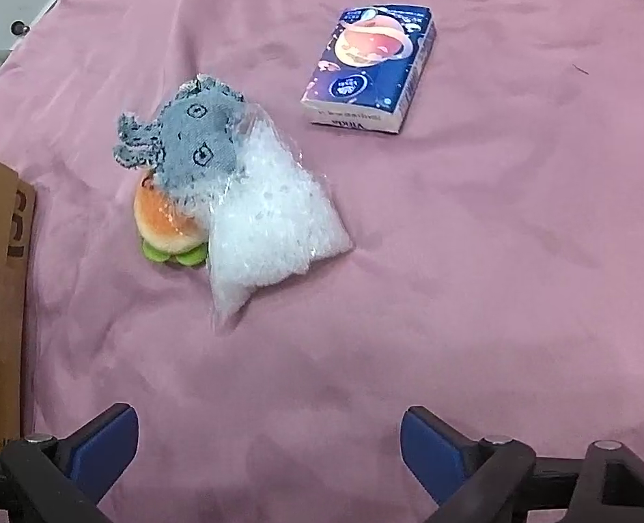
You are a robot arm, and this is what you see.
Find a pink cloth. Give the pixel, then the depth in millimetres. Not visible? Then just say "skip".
(562, 283), 185 millimeters

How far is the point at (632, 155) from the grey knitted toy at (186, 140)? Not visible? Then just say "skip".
A string stretched from the point at (632, 155) to the grey knitted toy at (186, 140) would measure 204 millimeters.

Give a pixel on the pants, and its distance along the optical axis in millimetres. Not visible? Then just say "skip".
skip

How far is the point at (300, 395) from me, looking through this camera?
The point at (300, 395) lies at roughly 204 millimeters from the camera.

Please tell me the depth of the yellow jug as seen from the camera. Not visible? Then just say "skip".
skip

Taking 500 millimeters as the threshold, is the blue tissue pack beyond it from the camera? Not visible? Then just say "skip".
No

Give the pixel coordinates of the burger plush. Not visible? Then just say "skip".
(166, 232)

